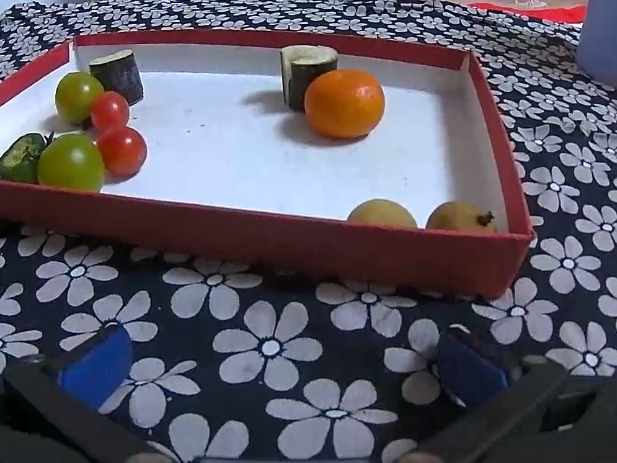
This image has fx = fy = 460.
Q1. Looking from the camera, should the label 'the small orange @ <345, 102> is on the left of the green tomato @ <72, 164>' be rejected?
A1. Yes

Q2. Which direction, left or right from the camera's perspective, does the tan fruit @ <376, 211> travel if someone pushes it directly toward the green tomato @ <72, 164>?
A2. Left

